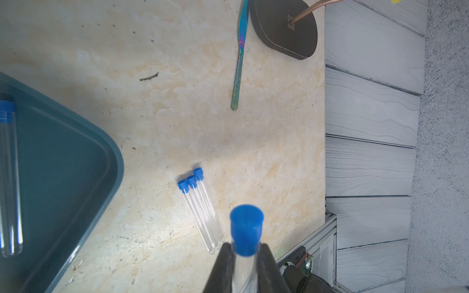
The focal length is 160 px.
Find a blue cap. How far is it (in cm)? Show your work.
Pixel: (243, 233)
Opposite edges: (231, 230), (261, 230)
Apparent size = 261 - 231 = 30 px
Physical size: about 1.4 cm
Depth = focal length * physical size / apparent size = 160 * 1.4 / 30 = 7.5 cm
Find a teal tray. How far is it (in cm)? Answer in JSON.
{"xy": [70, 160], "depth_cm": 20.4}
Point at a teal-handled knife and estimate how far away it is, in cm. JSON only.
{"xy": [245, 11], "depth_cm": 33.3}
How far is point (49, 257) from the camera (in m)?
0.200
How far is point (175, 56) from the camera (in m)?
0.268
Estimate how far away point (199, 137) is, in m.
0.304
